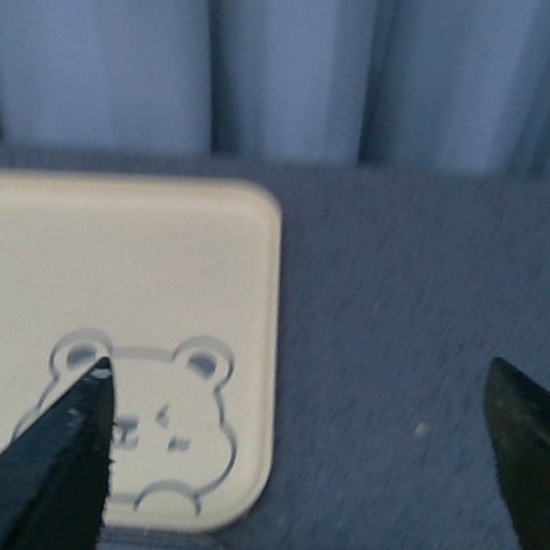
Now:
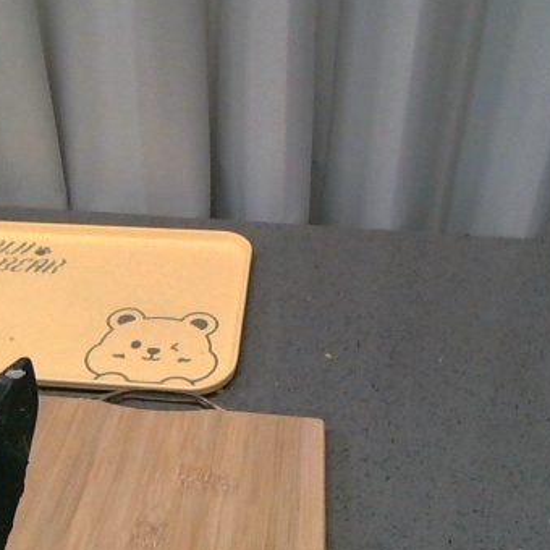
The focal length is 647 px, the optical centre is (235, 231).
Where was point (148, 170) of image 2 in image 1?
[113, 86]
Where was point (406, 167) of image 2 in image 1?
[520, 80]
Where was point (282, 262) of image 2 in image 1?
[326, 235]
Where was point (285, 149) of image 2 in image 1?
[331, 52]
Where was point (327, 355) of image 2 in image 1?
[419, 427]
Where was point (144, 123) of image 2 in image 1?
[103, 11]
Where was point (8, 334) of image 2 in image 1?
out of view
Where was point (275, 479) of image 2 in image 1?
out of view
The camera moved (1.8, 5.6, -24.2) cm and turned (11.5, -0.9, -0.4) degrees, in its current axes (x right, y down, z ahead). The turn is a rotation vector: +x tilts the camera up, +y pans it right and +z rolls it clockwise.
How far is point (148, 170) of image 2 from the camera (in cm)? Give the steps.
In image 1: (113, 86)
Lens distortion: small
Without the rotation = (113, 86) rotated by (-11.5, 0.9, 0.4) degrees = (127, 218)
Disparity in y = 218 - 170 = 48 px
Pixels from centre = 218 - 231 = -13 px
Depth = (focal length * move down - pixels from centre * move ahead) / disparity = (647 * 5.6 - (-13) * (-24.2)) / 48 = (3623.2 - 314.6) / 48 = 3308.6 / 48 = 68.9 cm
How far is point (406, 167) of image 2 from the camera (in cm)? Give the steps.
In image 1: (520, 80)
Lens distortion: small
Without the rotation = (520, 80) rotated by (-11.5, 0.9, 0.4) degrees = (525, 214)
Disparity in x = 525 - 406 = 119 px
Pixels from centre = 525 - 235 = 290 px
Depth = (focal length * move right - pixels from centre * move ahead) / disparity = (647 * 1.8 - 290 * (-24.2)) / 119 = (1164.6 - (-7018)) / 119 = 8182.6 / 119 = 68.8 cm
